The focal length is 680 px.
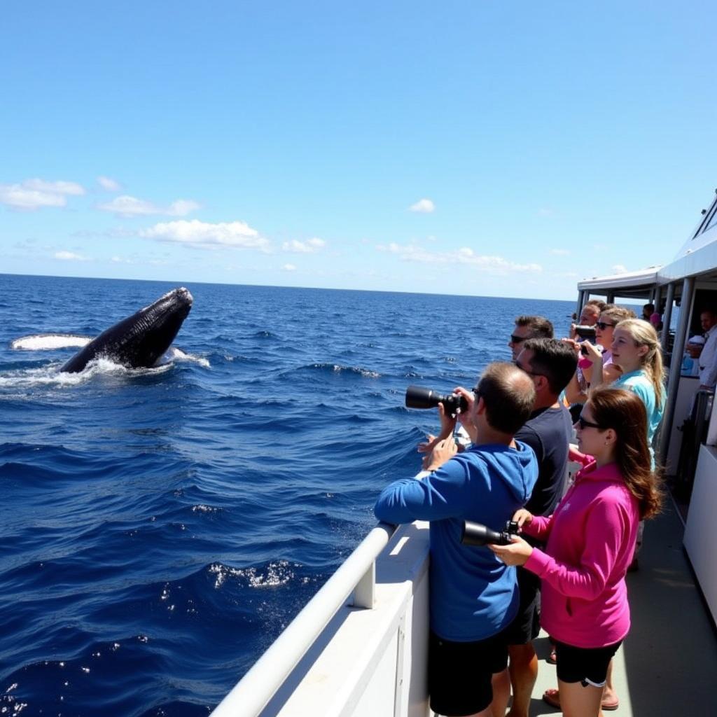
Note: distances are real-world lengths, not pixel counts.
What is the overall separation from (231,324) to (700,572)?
41757 mm

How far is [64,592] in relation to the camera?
228 inches

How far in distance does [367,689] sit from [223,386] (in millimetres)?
15986

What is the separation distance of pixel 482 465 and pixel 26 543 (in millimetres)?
6062

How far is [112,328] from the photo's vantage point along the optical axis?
17.3 m

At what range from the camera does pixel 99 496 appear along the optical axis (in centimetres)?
838

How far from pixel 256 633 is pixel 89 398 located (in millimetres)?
10269

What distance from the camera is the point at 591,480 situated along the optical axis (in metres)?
2.64

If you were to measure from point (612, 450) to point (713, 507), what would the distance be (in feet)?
7.18

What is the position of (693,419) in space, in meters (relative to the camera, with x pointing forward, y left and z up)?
(6.45, -3.19, -0.58)

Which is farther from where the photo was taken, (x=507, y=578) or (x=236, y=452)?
(x=236, y=452)

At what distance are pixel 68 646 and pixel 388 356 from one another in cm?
2407

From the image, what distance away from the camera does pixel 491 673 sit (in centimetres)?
271

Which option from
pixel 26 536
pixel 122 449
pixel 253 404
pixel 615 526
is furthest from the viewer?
pixel 253 404

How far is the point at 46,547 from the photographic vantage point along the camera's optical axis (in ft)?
22.1

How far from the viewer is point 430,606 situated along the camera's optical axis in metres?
2.62

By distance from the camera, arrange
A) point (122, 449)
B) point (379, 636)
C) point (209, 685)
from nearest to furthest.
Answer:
point (379, 636)
point (209, 685)
point (122, 449)

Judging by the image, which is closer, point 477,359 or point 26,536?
point 26,536

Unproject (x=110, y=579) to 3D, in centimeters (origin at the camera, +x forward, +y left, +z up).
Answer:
(605, 221, -197)

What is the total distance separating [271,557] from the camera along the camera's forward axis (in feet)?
21.7

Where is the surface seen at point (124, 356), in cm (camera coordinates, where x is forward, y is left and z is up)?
(1695, 585, 6)

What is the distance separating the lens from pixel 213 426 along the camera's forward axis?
502 inches

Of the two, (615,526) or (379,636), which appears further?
(615,526)
